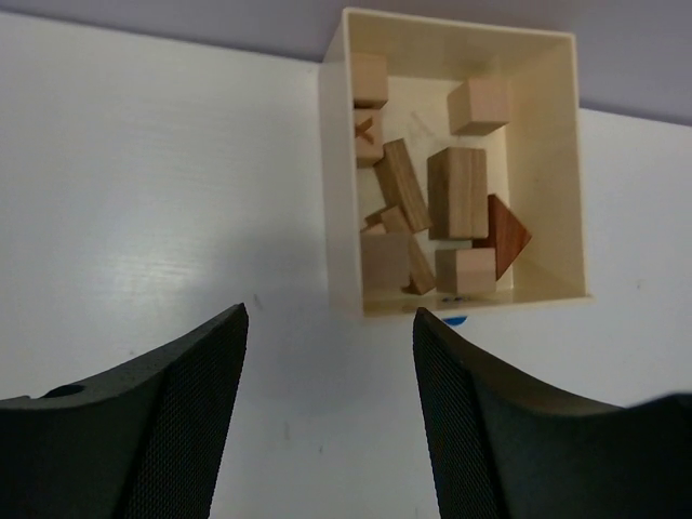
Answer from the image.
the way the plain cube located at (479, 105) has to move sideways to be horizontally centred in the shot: left.
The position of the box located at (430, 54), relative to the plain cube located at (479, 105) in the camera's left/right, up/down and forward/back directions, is 3.5cm left, 2.8cm up and 1.3cm back.
